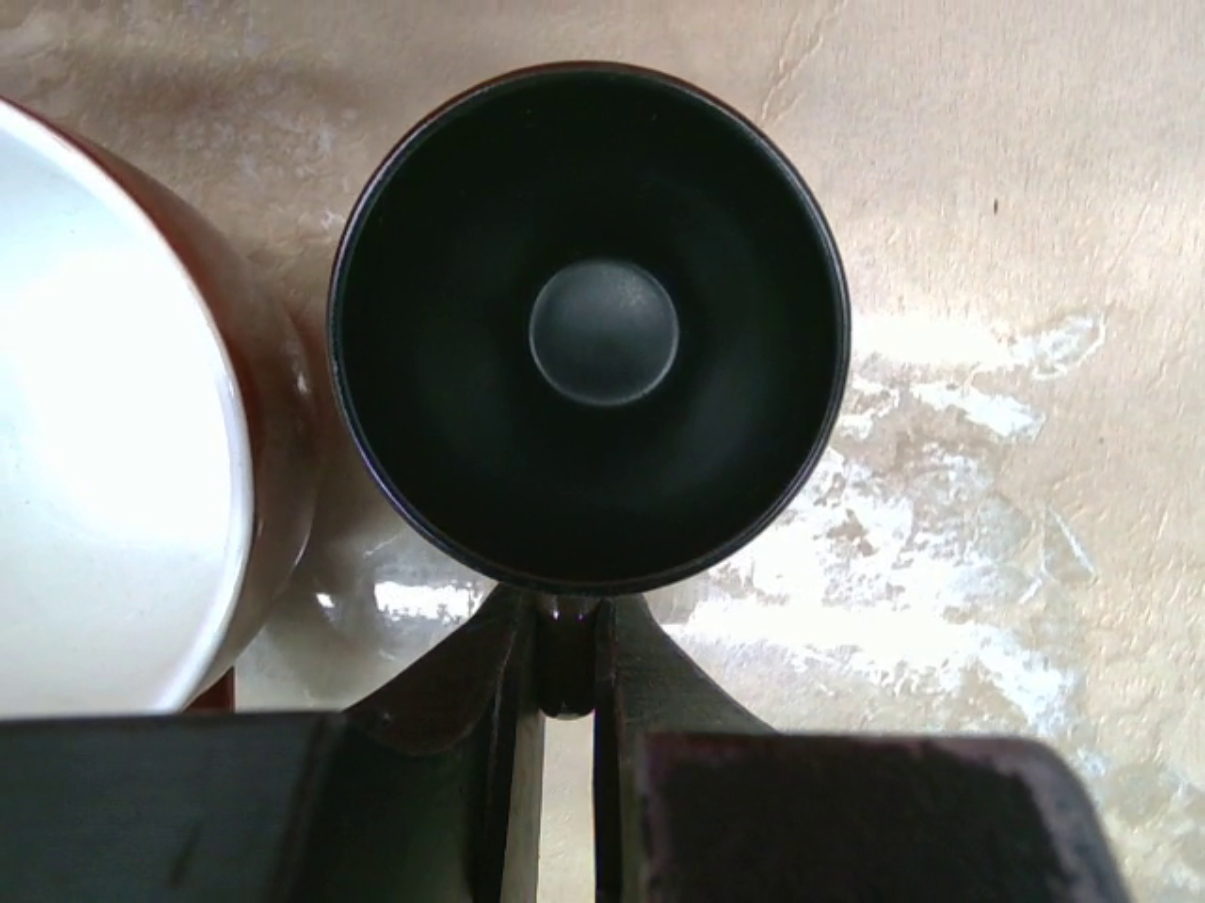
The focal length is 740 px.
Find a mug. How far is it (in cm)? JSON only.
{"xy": [592, 330], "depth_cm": 14.3}
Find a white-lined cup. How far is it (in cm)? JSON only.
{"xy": [96, 414], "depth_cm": 17.3}
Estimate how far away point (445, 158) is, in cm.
10.1
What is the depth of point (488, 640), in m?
0.100
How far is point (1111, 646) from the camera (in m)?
0.190
